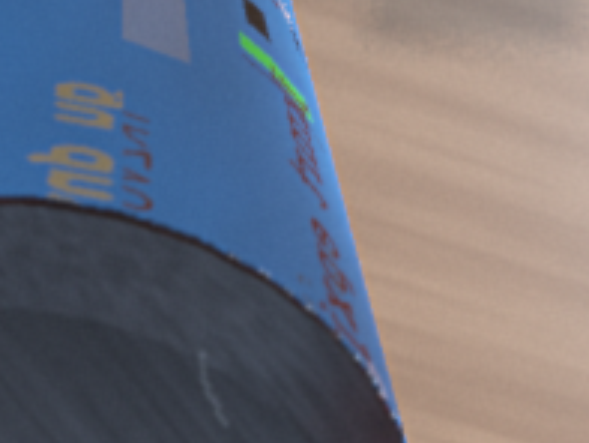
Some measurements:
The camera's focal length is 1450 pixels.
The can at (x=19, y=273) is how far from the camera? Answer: About 0.077 m
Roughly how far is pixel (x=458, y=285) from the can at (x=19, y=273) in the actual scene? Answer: About 0.172 m
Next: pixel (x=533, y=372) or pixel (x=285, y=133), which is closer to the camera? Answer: Pixel (x=285, y=133)
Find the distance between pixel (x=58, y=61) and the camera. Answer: About 0.094 m
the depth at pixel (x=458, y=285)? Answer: About 0.244 m
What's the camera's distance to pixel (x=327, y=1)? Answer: About 0.215 m
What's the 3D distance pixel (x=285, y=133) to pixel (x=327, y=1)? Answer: About 0.113 m
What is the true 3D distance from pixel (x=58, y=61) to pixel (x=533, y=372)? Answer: About 0.174 m
